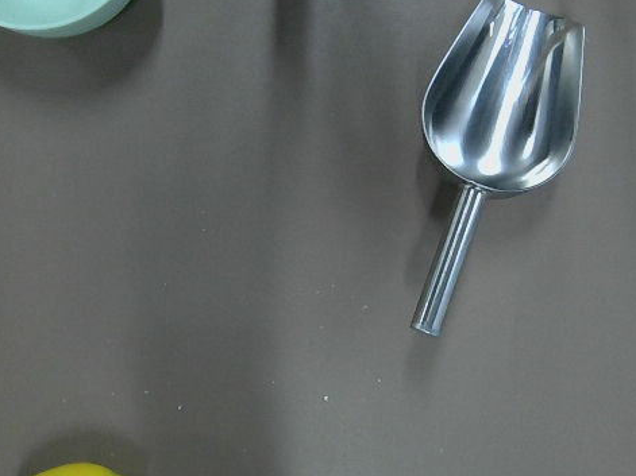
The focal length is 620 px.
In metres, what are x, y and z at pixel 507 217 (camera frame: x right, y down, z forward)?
(0.129, -0.014, 0.422)

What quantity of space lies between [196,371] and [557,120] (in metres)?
0.288

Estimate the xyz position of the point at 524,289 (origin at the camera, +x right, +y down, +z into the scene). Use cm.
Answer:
(14.0, 3.5, 41.8)

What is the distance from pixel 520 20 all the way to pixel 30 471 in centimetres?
44.4

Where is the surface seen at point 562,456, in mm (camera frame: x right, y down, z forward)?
(163, 146, 408)

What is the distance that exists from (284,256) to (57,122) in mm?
182

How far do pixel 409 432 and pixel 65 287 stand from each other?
0.251 metres

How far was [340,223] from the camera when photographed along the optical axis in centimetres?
42.6

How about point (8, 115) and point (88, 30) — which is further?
point (8, 115)

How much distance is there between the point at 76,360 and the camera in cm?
42.4

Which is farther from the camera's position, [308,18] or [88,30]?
[308,18]

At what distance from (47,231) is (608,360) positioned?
389 millimetres

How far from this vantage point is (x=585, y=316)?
41.5cm

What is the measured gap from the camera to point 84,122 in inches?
17.21

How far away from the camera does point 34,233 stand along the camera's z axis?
1.416 ft

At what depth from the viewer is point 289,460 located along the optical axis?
41.4 cm

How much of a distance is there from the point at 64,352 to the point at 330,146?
0.745 feet

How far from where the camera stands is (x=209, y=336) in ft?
1.385

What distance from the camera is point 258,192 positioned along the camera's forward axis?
0.429m

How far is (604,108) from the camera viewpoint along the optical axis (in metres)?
0.426
